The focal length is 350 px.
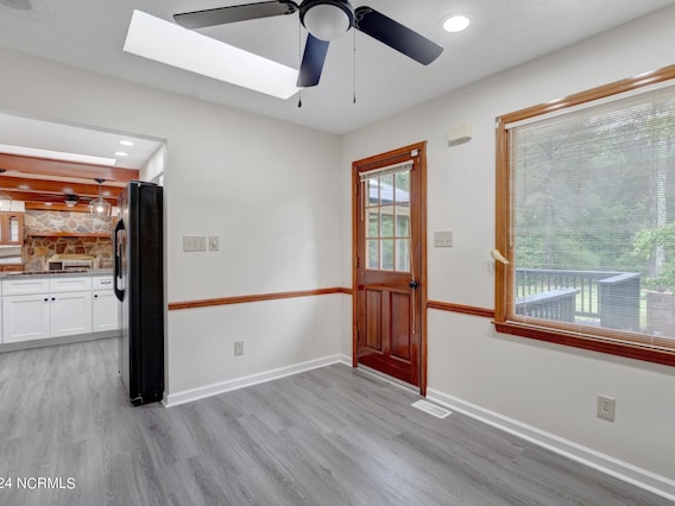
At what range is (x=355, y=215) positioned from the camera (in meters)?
3.67

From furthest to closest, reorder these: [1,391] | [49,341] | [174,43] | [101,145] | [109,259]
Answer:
[109,259] → [49,341] → [101,145] → [1,391] → [174,43]

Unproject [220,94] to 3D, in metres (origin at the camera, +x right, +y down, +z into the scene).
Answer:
(-0.92, -1.25, 2.82)

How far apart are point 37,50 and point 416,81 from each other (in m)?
2.45

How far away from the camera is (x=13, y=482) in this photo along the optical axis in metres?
1.93

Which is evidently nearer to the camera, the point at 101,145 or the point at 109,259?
the point at 101,145

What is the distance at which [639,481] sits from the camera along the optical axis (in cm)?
181

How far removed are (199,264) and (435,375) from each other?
2.16 meters

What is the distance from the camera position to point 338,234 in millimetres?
3890

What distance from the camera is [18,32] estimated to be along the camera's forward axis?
2051 millimetres

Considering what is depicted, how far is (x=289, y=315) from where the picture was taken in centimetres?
351

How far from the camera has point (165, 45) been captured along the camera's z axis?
237 centimetres

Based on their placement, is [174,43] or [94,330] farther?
[94,330]

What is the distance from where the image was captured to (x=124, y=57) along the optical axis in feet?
7.53

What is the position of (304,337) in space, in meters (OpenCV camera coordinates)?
(-0.33, 0.87, 3.63)

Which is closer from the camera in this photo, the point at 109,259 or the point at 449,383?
the point at 449,383

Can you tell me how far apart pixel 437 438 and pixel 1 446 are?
9.05ft

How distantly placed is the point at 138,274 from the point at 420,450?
2.40 m

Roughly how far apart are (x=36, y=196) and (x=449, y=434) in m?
6.95

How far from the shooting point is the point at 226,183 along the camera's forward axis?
3.09m

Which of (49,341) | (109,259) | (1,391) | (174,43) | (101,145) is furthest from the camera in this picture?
(109,259)

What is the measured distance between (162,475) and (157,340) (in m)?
1.15

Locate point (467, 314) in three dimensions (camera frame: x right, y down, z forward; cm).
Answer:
(99, 46, 264)
